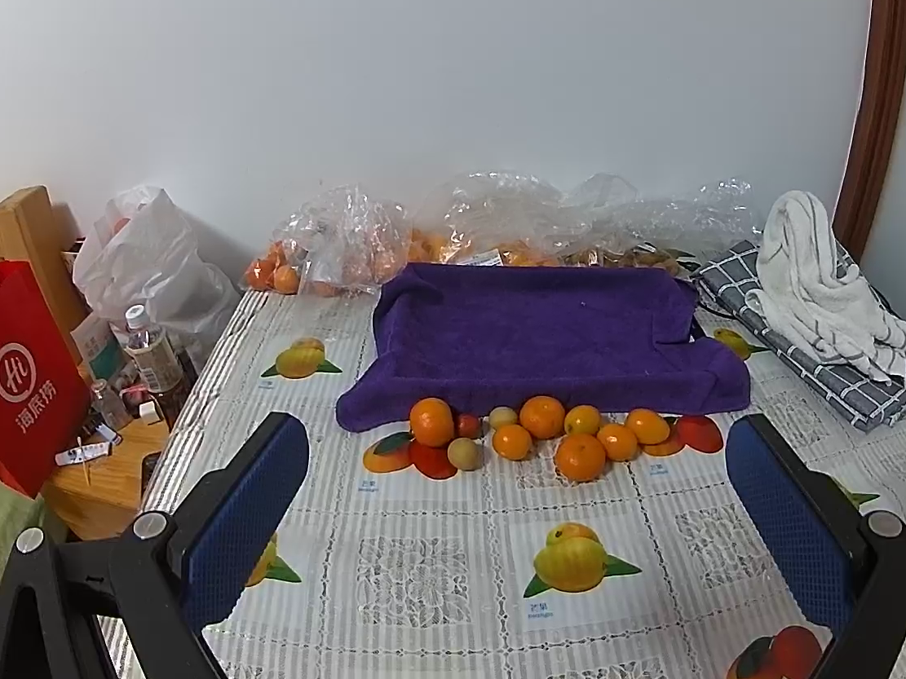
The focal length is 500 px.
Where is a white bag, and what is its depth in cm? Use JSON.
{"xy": [139, 257], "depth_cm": 51.8}
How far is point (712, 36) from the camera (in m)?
0.614
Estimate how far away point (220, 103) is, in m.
0.599
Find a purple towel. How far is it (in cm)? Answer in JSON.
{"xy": [479, 339], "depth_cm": 54.1}
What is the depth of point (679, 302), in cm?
57.4
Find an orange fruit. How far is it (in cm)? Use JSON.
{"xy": [578, 456], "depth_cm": 38.2}
